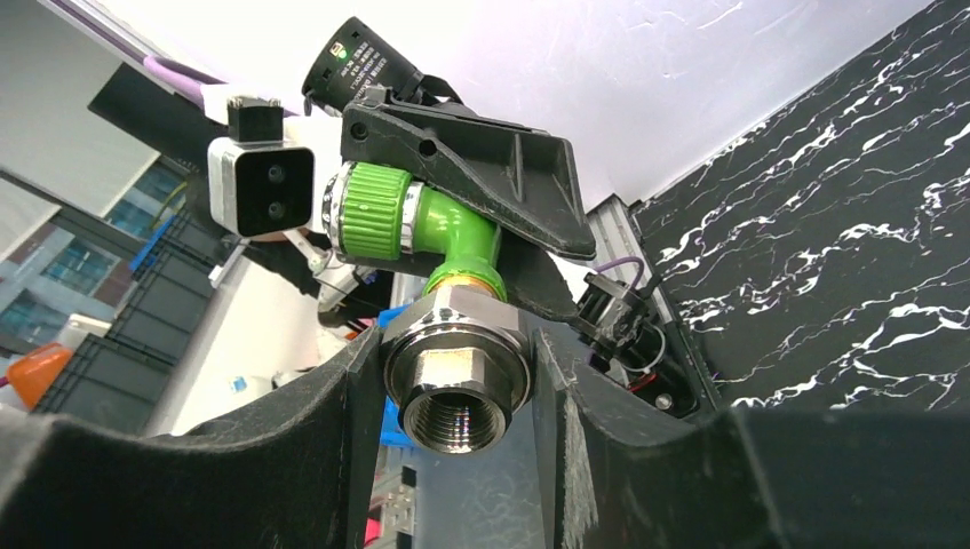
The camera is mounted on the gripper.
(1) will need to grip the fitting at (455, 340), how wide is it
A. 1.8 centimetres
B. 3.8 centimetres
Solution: B
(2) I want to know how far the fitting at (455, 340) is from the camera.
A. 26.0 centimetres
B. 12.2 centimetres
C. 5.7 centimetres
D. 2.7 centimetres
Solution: B
